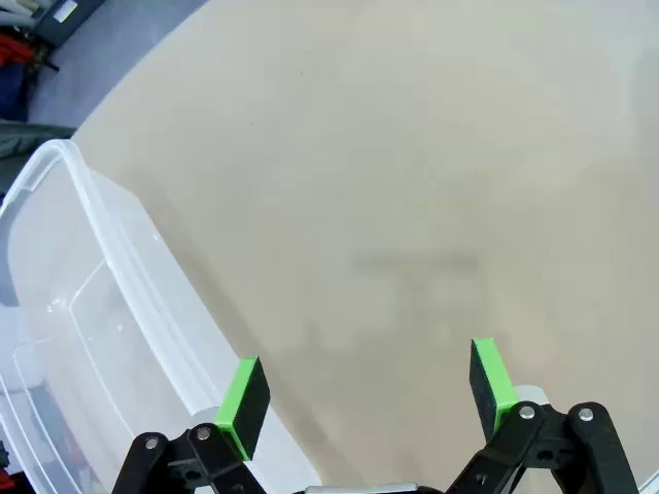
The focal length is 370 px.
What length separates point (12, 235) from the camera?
0.237 m

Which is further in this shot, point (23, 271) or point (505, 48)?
point (23, 271)

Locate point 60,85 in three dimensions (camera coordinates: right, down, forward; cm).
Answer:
(-168.0, -103.7, 172.3)

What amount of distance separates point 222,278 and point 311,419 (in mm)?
124

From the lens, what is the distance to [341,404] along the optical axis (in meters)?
0.246

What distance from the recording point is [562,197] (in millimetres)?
225

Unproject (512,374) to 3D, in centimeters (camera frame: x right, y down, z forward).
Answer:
(12.2, 8.2, 22.2)

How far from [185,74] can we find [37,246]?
0.213m

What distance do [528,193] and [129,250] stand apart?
26.0 cm

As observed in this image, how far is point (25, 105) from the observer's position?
1803 millimetres

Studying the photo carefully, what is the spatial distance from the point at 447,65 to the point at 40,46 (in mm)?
2781

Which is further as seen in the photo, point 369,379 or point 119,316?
point 119,316

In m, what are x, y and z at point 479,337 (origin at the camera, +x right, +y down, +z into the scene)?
(0.099, 0.056, 0.230)

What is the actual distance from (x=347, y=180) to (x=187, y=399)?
0.177 m

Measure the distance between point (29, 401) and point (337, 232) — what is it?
31.0 cm

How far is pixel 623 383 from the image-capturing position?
0.199m

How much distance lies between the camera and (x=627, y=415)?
0.637 feet

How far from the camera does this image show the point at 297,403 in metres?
0.253

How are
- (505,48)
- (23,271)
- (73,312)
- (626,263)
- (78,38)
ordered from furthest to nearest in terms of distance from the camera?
(78,38), (73,312), (23,271), (505,48), (626,263)

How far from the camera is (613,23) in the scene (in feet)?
0.722

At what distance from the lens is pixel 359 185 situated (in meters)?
0.259

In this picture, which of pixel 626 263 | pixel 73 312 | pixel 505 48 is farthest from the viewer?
pixel 73 312

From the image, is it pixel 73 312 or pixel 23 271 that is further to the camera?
pixel 73 312
